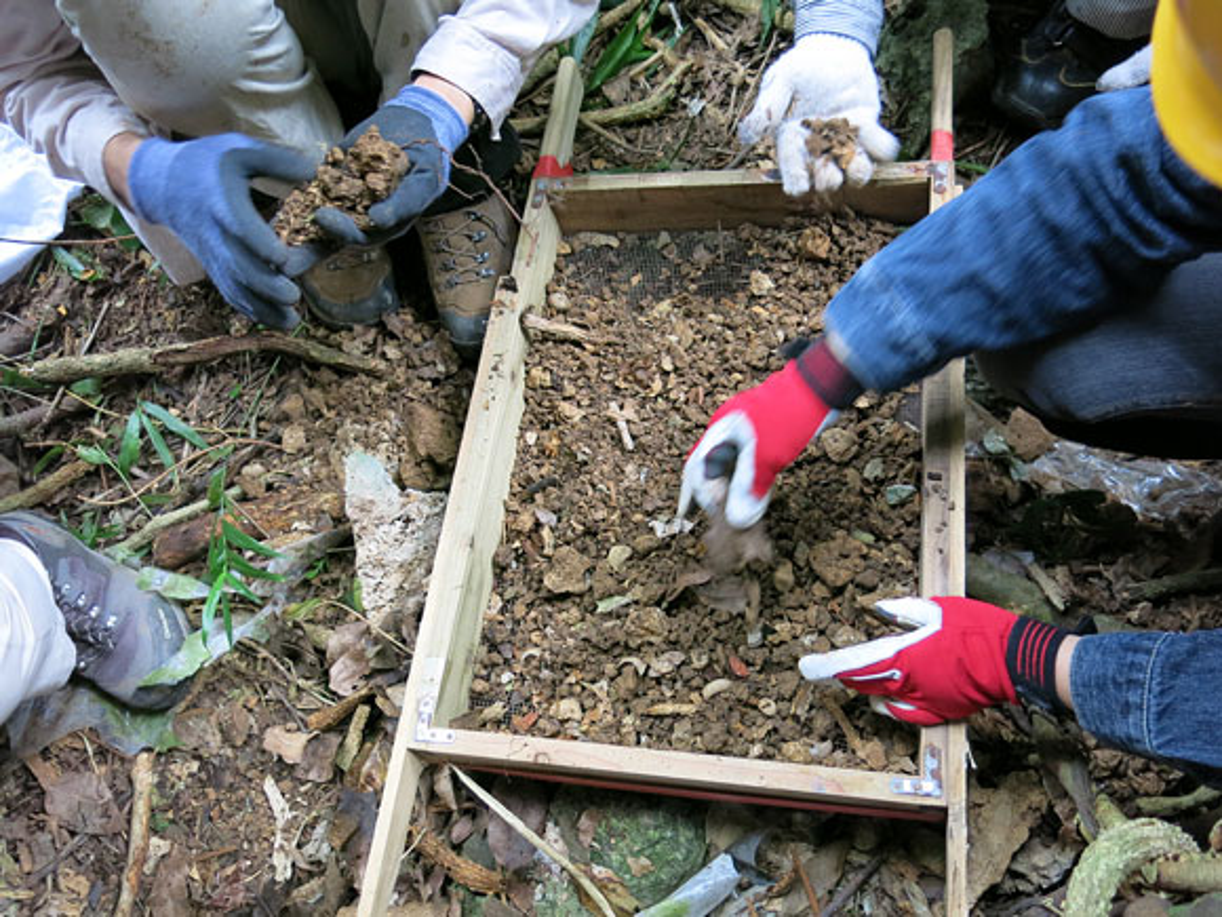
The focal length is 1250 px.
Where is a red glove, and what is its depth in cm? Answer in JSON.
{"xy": [947, 660], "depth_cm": 105.1}
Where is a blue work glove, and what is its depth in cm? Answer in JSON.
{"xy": [224, 216], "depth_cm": 115.3}
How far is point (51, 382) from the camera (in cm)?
154.1
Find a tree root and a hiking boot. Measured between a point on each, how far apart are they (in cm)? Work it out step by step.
Tree root: pixel (190, 359), depth ≈ 149.2 cm
Hiking boot: pixel (468, 266), depth ≈ 138.8 cm
Offset across the image ≈ 35.6 cm
Depth offset = 149.2 − 138.8 = 10.4 cm
Distance = √(offset across the image² + depth offset²) = √(35.6² + 10.4²) = 37.1 cm
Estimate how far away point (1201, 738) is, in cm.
98.0
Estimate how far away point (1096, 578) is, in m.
1.24
